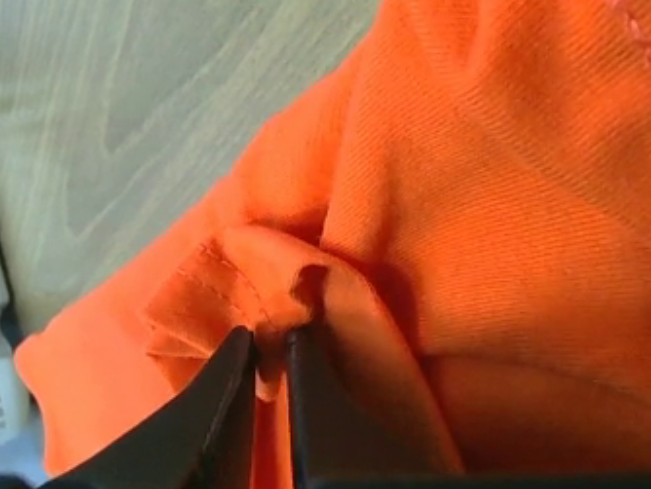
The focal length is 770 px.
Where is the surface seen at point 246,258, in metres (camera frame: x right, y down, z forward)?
(-0.015, 0.003, 0.143)

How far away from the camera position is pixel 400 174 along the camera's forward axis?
10.2 centimetres

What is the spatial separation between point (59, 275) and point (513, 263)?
0.384m

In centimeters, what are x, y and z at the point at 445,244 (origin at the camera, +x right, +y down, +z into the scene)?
(1.6, 0.0, 10.3)

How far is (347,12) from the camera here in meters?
0.130

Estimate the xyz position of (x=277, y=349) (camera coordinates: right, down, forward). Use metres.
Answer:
(-0.009, 0.019, 0.139)

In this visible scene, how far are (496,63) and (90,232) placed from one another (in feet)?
0.955

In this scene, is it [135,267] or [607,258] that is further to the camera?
[135,267]

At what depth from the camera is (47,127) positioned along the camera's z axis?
1.205 ft

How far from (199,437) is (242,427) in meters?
0.020

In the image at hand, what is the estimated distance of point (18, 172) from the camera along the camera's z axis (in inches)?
18.60

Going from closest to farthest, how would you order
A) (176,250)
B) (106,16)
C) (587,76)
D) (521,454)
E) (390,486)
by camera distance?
(390,486) → (587,76) → (521,454) → (176,250) → (106,16)

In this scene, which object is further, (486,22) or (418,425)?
(418,425)

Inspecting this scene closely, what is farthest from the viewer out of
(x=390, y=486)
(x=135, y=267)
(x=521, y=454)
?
(x=135, y=267)

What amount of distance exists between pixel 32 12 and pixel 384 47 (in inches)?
11.62

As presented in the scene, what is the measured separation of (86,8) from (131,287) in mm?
99

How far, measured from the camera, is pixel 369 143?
0.335 ft

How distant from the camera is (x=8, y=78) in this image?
0.426 m

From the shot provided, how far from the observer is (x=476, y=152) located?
0.290 ft

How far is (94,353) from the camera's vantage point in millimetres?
362

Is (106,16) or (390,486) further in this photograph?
(106,16)

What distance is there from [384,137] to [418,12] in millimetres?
21

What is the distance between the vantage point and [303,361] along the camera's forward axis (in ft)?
0.406
